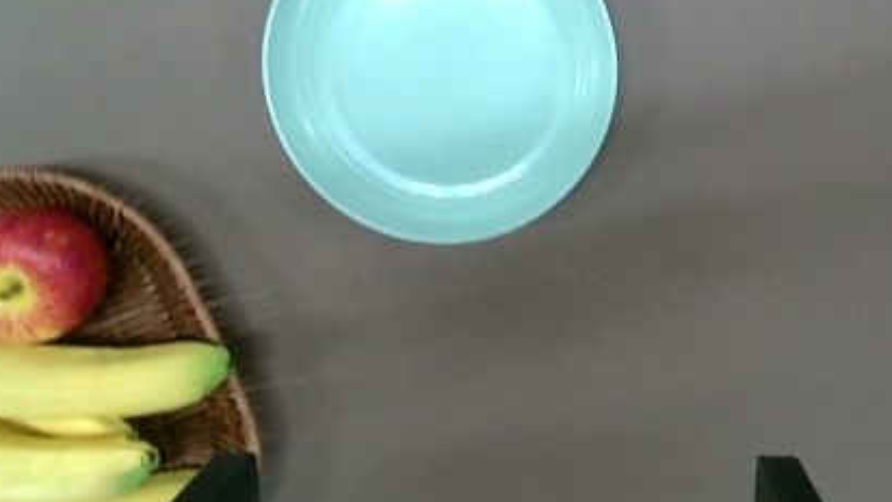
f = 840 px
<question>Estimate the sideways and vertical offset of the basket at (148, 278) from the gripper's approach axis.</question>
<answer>Left: 0.239 m and down: 0.040 m.</answer>
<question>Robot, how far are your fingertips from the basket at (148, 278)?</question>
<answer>0.413 m.</answer>
